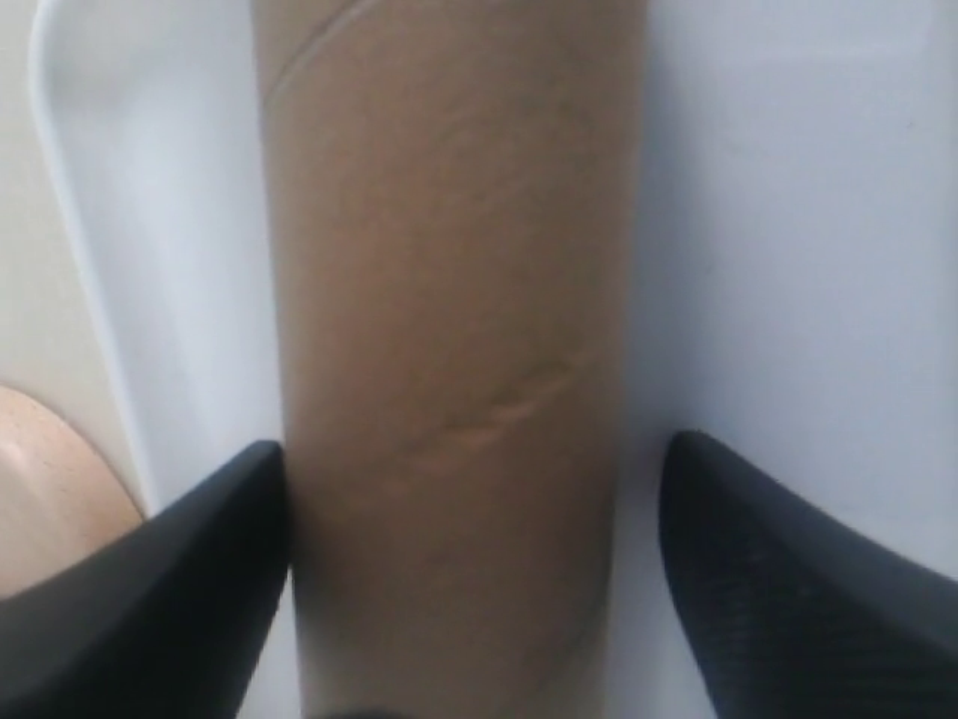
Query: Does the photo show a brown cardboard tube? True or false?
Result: True
